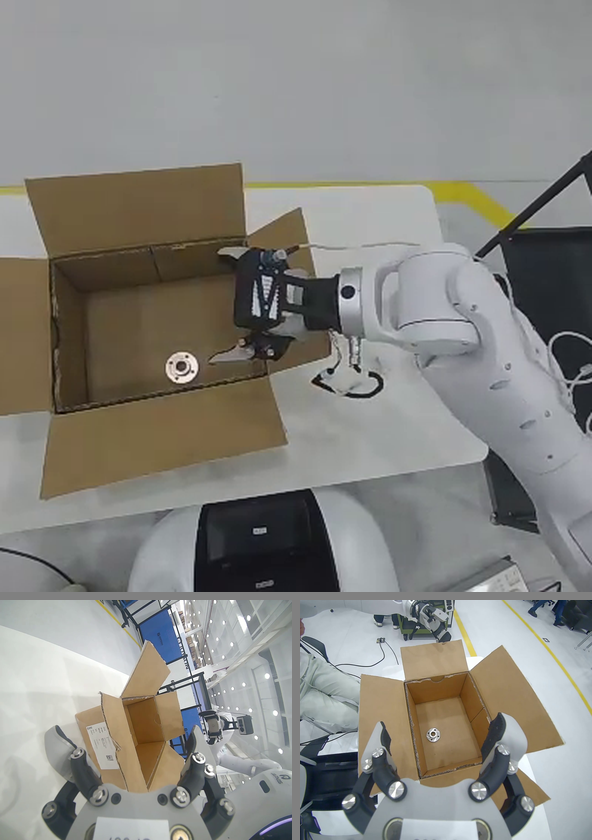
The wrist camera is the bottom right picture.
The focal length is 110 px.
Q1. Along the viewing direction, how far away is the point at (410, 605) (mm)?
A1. 332 millimetres from the camera.

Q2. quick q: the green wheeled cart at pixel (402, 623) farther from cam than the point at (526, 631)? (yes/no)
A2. no

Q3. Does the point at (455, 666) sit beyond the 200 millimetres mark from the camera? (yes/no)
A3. yes

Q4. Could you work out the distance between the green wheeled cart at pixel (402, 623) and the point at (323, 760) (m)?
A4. It's about 1.755 metres.

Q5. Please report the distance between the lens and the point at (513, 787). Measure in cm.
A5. About 6.7 centimetres.

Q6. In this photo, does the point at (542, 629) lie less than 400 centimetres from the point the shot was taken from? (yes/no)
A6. yes

